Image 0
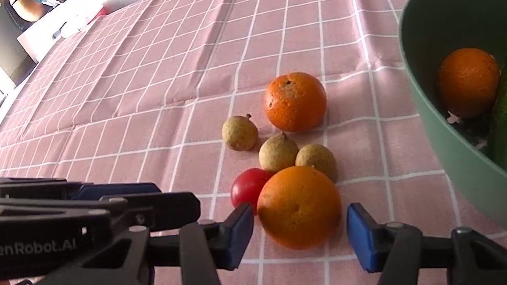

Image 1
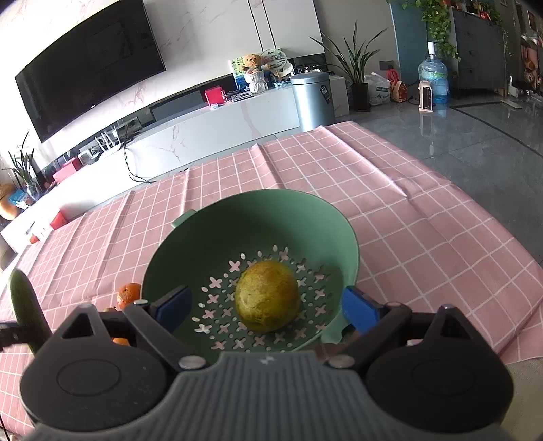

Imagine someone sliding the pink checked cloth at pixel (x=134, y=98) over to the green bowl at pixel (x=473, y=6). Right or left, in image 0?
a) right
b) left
a) right

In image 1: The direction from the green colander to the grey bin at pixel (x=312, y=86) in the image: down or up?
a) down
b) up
b) up

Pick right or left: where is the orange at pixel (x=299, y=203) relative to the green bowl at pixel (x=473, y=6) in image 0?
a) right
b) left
b) left

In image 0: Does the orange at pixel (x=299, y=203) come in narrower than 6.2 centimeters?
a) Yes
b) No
a) Yes

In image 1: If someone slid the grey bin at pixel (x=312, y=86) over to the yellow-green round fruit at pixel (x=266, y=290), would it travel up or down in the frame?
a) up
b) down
b) down

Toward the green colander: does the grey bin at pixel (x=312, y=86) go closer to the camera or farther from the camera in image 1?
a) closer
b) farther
a) closer

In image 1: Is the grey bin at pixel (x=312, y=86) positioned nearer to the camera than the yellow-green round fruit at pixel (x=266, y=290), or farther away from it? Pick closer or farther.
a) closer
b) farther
b) farther

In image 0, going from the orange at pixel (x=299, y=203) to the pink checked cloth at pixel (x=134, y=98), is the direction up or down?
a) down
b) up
b) up

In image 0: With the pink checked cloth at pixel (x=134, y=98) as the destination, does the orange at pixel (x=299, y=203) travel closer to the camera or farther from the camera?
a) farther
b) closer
a) farther

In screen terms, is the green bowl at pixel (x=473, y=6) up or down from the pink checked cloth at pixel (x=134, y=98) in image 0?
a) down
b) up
b) up

